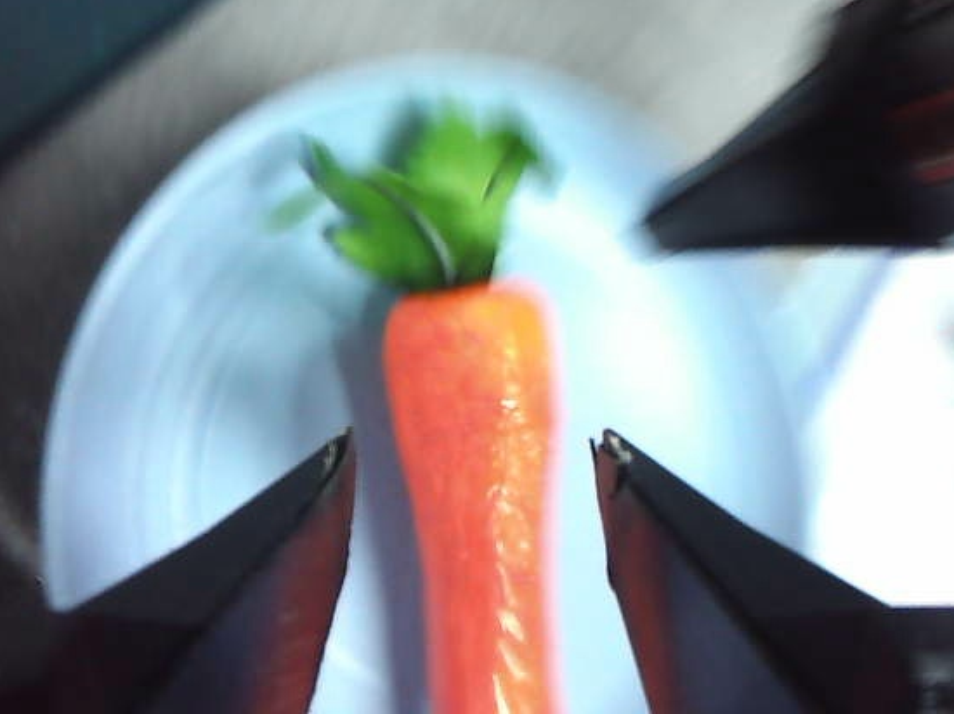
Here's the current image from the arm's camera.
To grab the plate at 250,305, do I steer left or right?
Left, I think.
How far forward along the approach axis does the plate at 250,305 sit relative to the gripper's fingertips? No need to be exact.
10 centimeters more.
